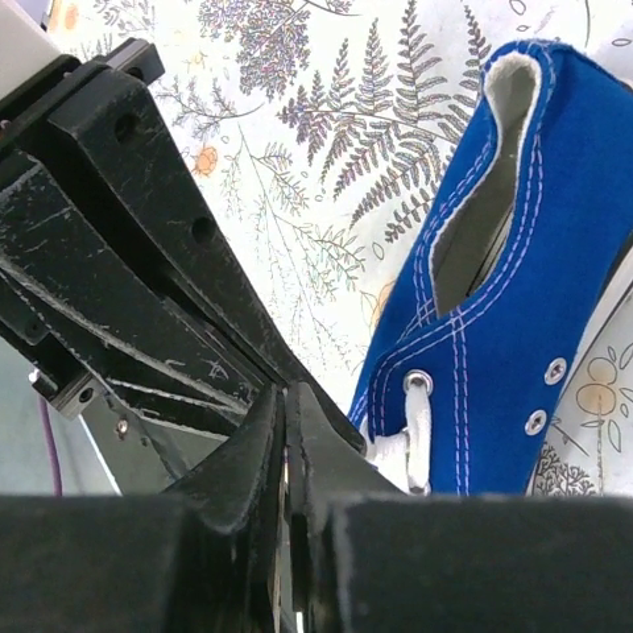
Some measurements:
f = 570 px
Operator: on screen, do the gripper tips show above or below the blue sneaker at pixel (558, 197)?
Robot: Below.
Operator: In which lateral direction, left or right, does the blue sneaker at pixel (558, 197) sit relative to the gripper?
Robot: Right.
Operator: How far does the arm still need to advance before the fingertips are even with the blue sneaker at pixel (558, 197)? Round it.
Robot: Roughly 4 cm.
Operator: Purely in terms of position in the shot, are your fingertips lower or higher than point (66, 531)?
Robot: Higher.
